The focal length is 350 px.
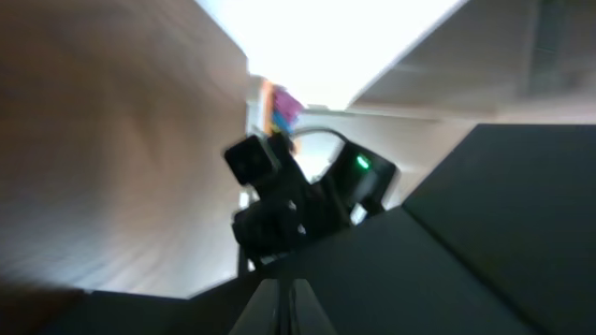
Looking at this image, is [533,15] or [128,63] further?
[533,15]

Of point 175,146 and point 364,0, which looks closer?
point 175,146

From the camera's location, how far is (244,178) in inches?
12.98

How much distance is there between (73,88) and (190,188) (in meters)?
0.290

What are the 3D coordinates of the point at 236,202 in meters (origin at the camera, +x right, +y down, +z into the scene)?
(-0.159, 0.090, 0.896)

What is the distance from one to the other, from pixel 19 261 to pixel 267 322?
0.216 m

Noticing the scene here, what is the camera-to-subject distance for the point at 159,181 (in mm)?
404

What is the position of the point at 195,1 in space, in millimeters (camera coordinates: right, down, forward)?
(-143, -232, 483)

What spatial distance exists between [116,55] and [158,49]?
87 millimetres

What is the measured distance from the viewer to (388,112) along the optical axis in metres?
2.545

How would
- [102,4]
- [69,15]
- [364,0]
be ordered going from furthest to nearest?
1. [364,0]
2. [102,4]
3. [69,15]

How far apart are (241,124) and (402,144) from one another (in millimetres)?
2189

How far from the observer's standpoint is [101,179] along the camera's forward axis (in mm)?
286

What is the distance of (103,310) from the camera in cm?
24.2

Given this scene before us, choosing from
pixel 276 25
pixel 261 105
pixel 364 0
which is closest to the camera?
pixel 364 0

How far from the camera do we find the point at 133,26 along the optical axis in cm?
32.0

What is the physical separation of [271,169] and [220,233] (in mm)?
464

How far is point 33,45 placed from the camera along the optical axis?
0.204 metres

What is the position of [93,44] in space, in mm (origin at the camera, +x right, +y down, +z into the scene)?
(-157, -95, 261)

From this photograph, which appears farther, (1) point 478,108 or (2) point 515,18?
(1) point 478,108

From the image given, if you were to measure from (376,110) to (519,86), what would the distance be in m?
0.918

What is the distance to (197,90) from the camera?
513 mm

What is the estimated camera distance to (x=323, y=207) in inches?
12.13
